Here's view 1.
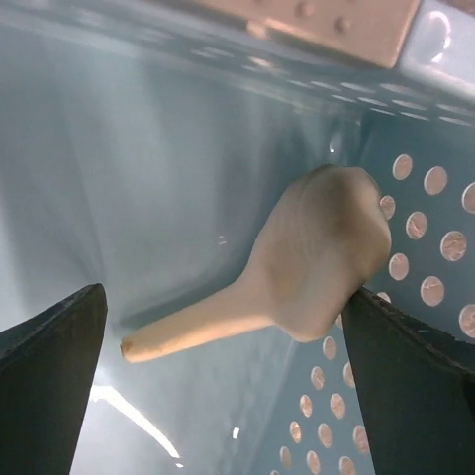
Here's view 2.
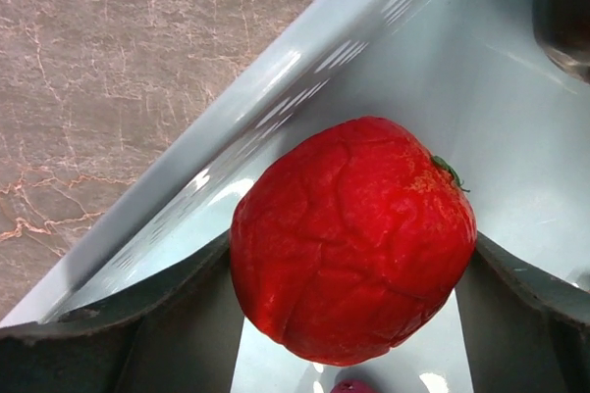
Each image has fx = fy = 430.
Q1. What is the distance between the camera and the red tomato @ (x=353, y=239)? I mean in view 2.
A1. 0.093 metres.

